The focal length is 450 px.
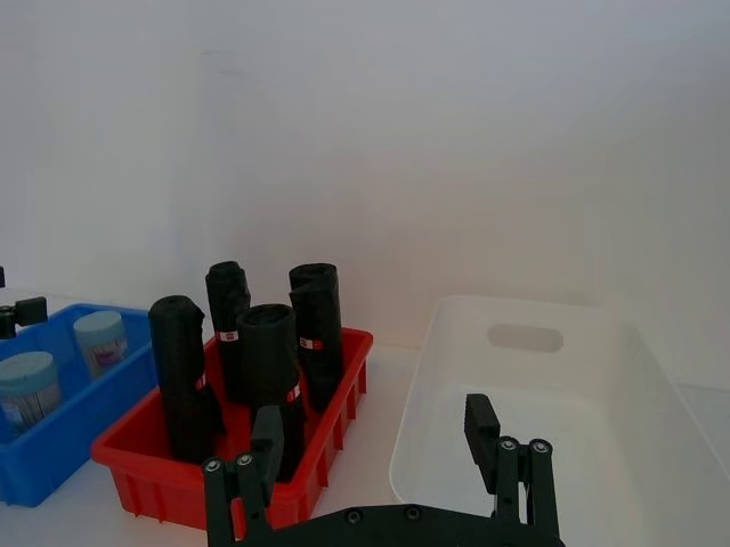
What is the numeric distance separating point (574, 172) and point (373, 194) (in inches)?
8.79

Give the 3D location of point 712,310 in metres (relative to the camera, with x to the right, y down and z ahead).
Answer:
(0.383, 0.040, 0.488)

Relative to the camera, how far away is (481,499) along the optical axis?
0.382m

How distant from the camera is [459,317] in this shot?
49.6cm

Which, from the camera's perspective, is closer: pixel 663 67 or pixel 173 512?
pixel 173 512

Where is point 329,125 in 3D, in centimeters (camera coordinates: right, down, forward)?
(-4.0, -17.4, 52.7)

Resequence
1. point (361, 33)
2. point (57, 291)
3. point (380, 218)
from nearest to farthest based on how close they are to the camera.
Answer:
1. point (361, 33)
2. point (380, 218)
3. point (57, 291)

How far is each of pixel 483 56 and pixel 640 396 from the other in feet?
1.165

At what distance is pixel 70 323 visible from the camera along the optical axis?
22.44 inches

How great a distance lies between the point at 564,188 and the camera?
481 millimetres

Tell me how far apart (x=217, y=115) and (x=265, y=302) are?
10.38 inches

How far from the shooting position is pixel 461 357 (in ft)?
1.674

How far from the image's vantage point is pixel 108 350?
0.511m

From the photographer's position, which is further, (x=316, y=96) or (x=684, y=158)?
(x=316, y=96)

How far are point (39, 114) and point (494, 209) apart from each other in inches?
25.16

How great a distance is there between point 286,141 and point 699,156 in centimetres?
43.9

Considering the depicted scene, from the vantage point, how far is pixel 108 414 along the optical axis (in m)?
0.447

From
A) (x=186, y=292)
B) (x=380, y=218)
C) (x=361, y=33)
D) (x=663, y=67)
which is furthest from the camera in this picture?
(x=186, y=292)

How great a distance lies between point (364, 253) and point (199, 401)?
0.276 m

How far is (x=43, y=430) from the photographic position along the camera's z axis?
1.237ft

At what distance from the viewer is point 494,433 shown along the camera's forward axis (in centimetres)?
14.6

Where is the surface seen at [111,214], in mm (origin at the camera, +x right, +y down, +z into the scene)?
(-377, -89, 669)
